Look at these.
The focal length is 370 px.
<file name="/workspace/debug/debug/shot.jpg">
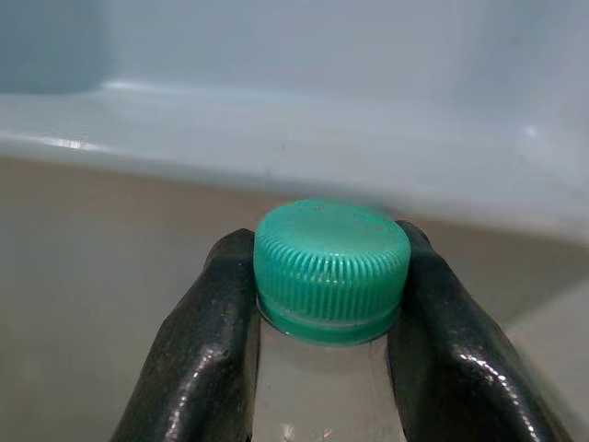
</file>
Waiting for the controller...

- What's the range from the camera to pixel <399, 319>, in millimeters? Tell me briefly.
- Approximately 76 mm.
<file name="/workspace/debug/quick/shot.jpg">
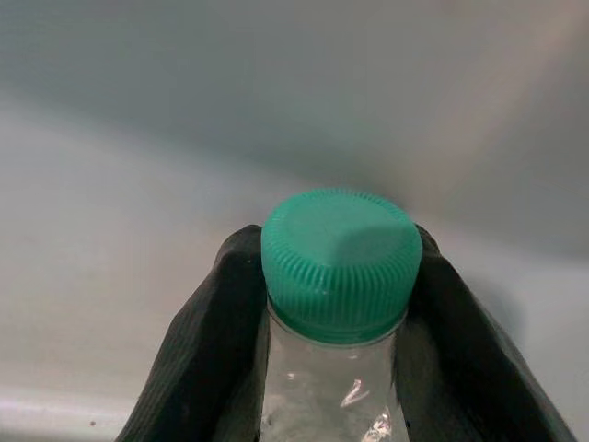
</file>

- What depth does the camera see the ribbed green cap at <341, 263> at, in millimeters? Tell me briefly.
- I'd say 64 mm.
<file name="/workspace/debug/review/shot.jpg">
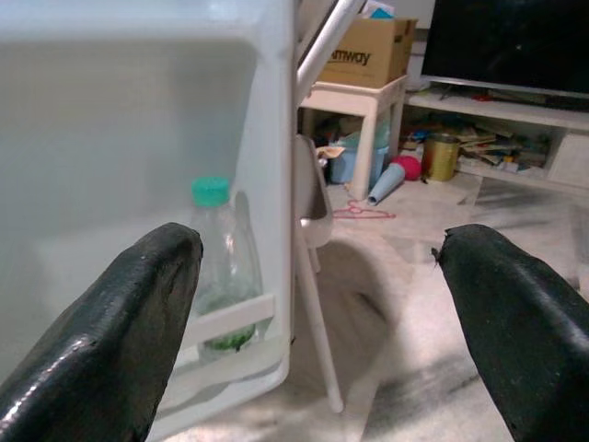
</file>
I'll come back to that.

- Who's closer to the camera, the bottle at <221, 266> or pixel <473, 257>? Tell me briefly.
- The closer one is pixel <473, 257>.
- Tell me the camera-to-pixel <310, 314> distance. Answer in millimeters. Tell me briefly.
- Approximately 571 mm.
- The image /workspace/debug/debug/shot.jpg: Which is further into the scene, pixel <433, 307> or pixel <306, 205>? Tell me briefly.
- Pixel <306, 205>, by depth.
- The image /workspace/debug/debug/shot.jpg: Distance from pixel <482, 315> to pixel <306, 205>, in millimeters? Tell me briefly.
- Roughly 42 mm.
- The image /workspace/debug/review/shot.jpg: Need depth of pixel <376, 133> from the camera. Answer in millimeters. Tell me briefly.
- About 1410 mm.
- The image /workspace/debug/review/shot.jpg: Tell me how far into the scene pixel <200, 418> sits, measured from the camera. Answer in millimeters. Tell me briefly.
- The camera is 357 mm from pixel <200, 418>.
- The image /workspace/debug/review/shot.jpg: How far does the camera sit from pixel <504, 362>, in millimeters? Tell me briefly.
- The depth is 73 mm.
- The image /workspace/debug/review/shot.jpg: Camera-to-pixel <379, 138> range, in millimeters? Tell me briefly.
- 1432 mm or so.
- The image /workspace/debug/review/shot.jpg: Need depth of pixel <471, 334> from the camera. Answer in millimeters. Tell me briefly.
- It's about 85 mm away.
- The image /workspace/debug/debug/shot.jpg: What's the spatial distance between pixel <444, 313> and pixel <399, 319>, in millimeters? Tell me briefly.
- I'd say 14 mm.
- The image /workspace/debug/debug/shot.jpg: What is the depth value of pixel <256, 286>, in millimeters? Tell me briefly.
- Pixel <256, 286> sits about 72 mm away.
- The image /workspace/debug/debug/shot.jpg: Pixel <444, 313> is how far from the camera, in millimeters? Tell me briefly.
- About 63 mm.
